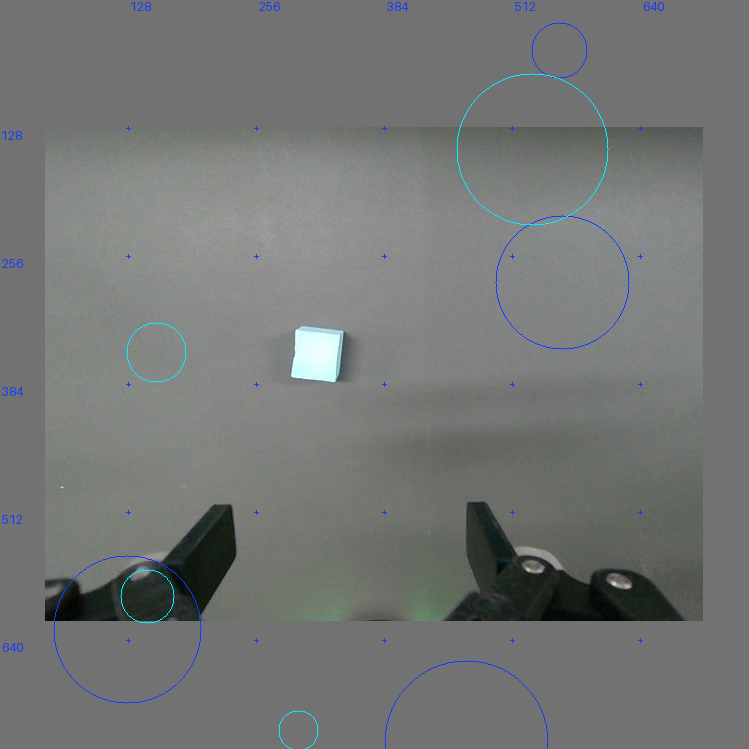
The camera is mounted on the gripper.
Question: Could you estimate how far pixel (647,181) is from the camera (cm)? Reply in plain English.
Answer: Looks like 52.2 cm.

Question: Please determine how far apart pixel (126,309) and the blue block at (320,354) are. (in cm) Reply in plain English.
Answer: About 28.5 cm, straight-line.

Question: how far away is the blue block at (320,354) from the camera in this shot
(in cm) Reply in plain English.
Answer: That's 51.2 cm.

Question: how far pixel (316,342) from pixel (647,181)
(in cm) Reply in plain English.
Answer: I'd say 48.5 cm.

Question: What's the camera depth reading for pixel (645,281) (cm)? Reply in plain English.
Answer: It's roughly 55.0 cm from the lens.

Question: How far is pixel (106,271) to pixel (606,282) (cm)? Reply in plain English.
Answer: approx 68.9 cm

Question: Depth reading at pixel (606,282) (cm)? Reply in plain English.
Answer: Roughly 54.9 cm from the viewpoint.

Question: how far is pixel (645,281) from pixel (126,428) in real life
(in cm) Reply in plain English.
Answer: Around 77.5 cm, point to point.

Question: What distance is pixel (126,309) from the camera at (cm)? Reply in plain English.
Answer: Approximately 55.0 cm.

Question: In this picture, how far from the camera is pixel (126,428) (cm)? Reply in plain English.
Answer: 58.6 cm.

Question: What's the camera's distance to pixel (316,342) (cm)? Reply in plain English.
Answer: Pixel (316,342) sits about 51.0 cm away.

